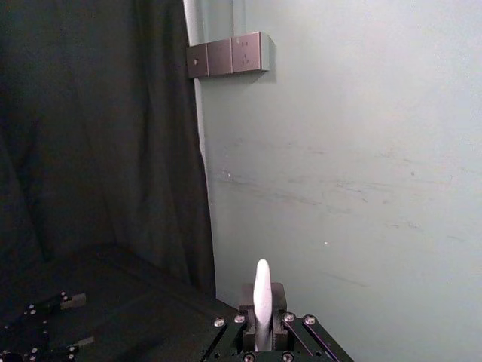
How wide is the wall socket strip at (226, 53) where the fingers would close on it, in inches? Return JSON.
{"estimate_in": 3.4}
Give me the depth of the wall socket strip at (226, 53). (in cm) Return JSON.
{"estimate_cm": 78.0}
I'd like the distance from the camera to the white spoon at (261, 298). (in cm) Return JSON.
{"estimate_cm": 14.1}
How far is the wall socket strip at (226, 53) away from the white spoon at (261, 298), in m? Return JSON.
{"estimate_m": 0.750}
